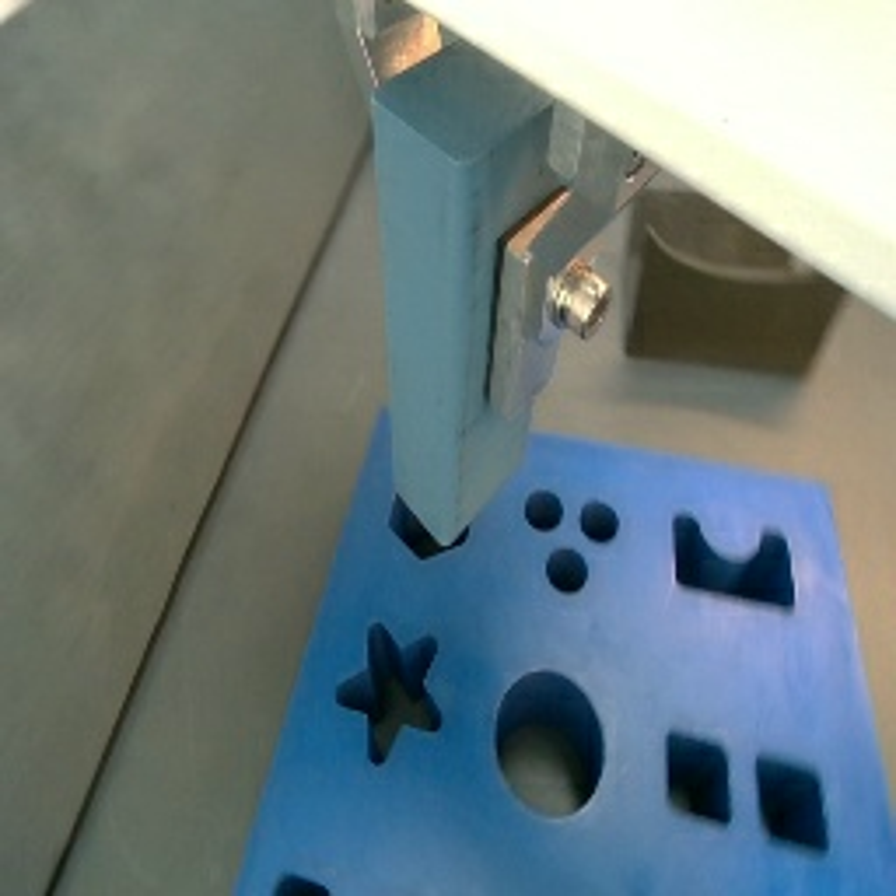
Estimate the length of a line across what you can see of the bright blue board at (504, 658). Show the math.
Actual size ≈ 23.1 cm
Edge pixels: (306, 658), (859, 658)
Apparent size = 859 − 306 = 553 px
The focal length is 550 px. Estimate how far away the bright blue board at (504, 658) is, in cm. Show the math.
Distance = focal length × actual size ÷ apparent size = 550 × 23.1 ÷ 553 = 23.0 cm
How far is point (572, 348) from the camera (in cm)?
39.1
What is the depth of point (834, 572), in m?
0.24
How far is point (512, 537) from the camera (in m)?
0.26
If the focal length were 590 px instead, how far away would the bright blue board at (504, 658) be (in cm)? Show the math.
Distance = focal length × actual size ÷ apparent size = 590 × 23.1 ÷ 553 = 24.6 cm
